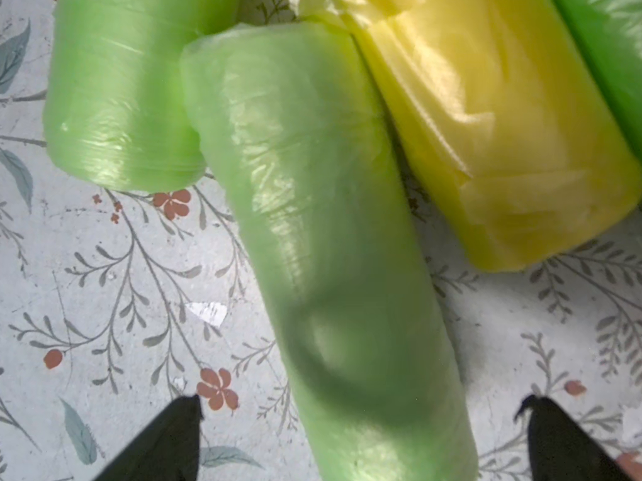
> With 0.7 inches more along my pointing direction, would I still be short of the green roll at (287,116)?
yes
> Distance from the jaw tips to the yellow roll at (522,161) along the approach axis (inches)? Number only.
1
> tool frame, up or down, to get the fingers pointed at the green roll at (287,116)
up
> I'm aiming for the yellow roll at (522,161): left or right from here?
right
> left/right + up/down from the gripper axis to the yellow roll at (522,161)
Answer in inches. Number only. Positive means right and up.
(1, 2)
